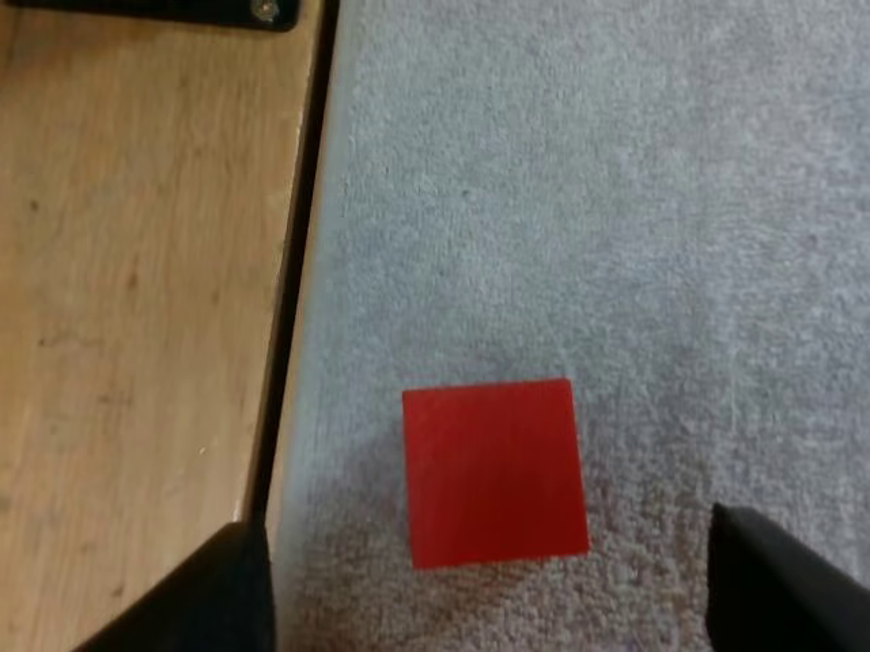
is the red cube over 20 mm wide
Yep
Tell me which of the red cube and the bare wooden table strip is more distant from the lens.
bare wooden table strip
